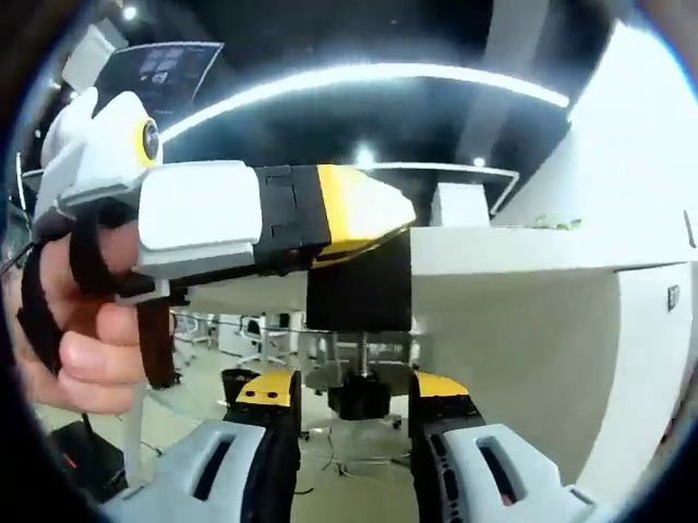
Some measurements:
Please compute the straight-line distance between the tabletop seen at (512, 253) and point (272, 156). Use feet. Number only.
12.1
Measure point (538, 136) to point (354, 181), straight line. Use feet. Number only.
12.4
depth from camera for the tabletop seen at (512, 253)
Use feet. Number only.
0.3
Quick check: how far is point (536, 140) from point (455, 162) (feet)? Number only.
4.7
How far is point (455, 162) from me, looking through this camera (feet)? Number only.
10.5
